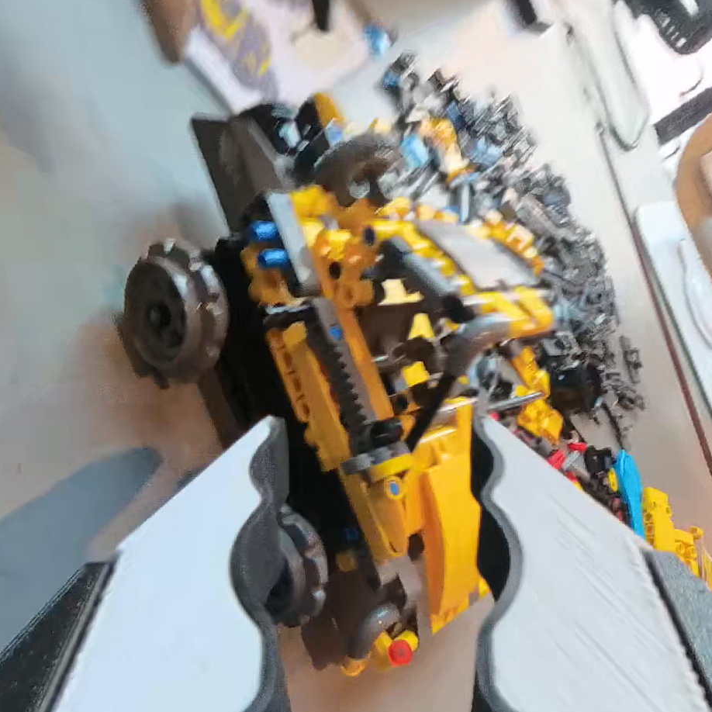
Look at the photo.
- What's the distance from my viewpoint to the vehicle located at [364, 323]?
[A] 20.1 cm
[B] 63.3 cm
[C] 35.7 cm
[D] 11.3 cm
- A
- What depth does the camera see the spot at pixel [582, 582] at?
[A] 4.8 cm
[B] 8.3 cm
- B
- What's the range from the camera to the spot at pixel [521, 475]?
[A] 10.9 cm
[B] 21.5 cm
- A
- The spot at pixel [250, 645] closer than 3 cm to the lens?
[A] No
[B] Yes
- A
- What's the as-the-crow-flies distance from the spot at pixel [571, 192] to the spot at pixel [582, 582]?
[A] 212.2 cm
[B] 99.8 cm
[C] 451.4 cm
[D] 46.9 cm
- D
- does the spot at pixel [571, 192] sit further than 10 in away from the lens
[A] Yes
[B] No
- A
